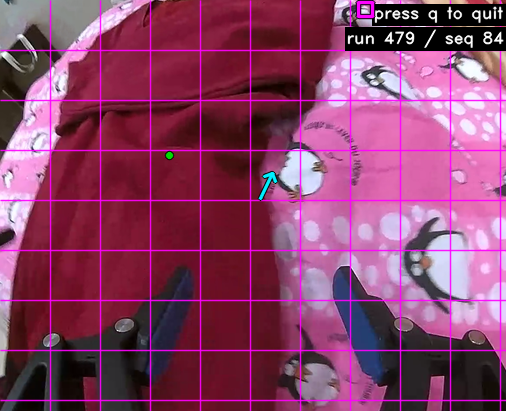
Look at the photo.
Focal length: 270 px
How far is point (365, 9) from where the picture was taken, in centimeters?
~21.5 cm
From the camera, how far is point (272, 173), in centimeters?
~18.9 cm
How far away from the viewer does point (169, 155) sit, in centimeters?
~17.8 cm
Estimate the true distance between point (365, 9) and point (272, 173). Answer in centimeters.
~22.0 cm
